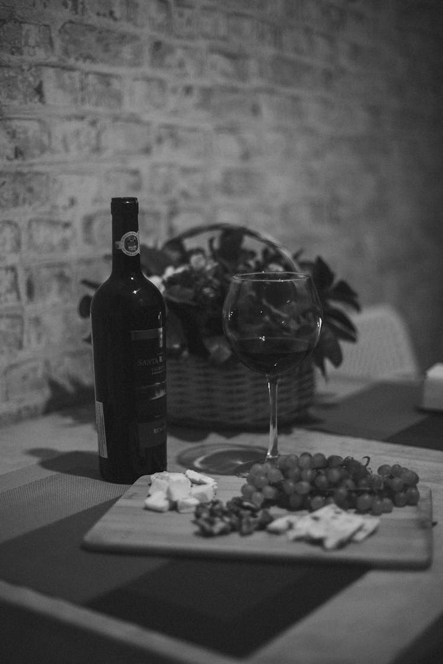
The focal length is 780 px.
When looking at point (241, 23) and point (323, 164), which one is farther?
point (323, 164)

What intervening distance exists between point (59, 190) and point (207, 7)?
74 cm

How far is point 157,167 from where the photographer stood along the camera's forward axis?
6.19 feet

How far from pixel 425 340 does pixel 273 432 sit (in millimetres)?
2349

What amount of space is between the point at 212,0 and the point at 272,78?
0.33m

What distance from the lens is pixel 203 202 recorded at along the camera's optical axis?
2.07m

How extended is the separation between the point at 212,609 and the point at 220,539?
0.12 metres

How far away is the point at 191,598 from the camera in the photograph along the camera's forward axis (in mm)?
747

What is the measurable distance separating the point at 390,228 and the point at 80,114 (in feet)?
5.47

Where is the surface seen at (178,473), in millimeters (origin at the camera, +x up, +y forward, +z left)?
(-180, 987, 54)

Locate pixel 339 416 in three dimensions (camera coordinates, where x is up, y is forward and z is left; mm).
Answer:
(-160, 1463, -223)

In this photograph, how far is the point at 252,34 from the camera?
218cm

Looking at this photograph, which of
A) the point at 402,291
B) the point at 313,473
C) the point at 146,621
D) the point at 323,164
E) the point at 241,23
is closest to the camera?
the point at 146,621

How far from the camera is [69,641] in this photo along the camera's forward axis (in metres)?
0.78

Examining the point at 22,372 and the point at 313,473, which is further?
the point at 22,372

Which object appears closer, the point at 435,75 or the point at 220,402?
the point at 220,402

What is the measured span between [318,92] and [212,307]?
4.51ft

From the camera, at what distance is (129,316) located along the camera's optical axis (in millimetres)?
1044

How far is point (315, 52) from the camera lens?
2457 millimetres

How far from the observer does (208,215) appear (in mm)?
2104

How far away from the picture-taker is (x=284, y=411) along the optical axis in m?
1.37

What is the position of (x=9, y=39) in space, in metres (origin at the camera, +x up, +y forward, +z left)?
(0.55, 1.46, 0.40)

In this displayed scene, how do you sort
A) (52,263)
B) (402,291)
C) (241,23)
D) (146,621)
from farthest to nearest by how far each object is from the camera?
(402,291) → (241,23) → (52,263) → (146,621)
